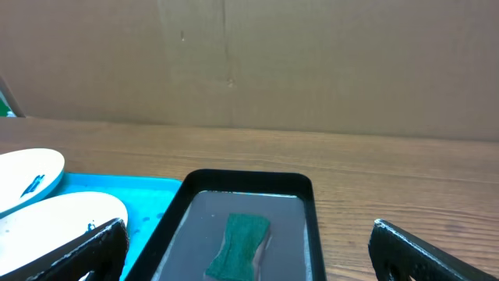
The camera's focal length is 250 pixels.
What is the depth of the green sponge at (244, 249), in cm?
26.8
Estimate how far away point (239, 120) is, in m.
0.643
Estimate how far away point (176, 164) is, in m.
0.500
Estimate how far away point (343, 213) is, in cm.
36.3
